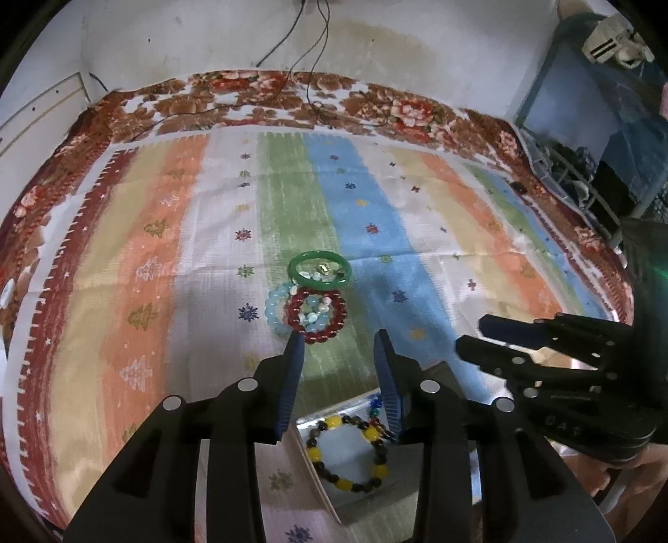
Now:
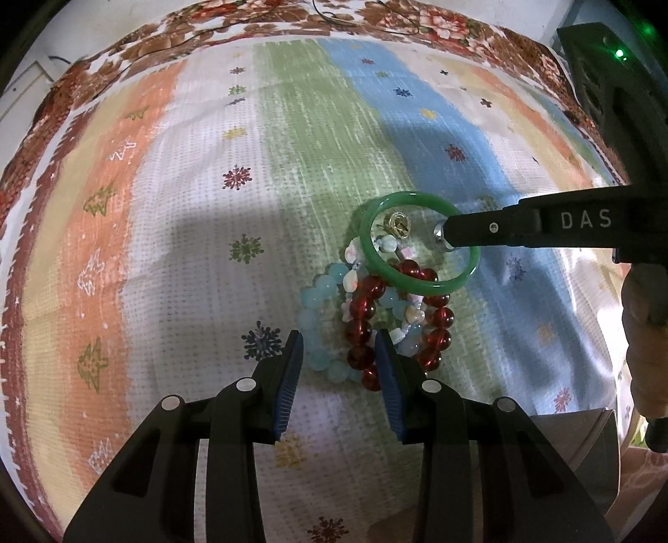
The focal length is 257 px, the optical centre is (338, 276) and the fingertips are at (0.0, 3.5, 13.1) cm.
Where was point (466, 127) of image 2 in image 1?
[387, 210]
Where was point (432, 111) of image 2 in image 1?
[364, 200]
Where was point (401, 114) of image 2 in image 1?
[343, 203]
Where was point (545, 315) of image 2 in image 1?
[420, 324]
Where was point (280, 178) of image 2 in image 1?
[266, 239]
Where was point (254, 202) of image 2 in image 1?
[251, 249]
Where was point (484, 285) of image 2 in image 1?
[372, 304]
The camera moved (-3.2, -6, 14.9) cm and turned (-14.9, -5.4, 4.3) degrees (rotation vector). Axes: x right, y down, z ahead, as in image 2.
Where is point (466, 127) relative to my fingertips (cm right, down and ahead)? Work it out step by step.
Match in image 1: (387, 210)
Lens distortion: too large to triangulate
Depth ~ 22.9 cm
Right of the camera ~ 14.6 cm
Down from the camera ~ -16.9 cm
Offset = (right, down, depth) - fingertips = (14.6, -16.9, 22.9) - (0.0, 3.5, 13.1) = (14.6, -20.4, 9.8) cm
Between the fingers? no
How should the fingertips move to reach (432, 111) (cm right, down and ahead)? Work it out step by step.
Match in image 1: (364, 200)
Lens distortion: too large to triangulate
Depth ~ 23.1 cm
Right of the camera ~ 10.5 cm
Down from the camera ~ -18.4 cm
Offset = (right, down, depth) - fingertips = (10.5, -18.4, 23.1) - (0.0, 3.5, 13.1) = (10.5, -21.9, 10.0) cm
Between the fingers? no
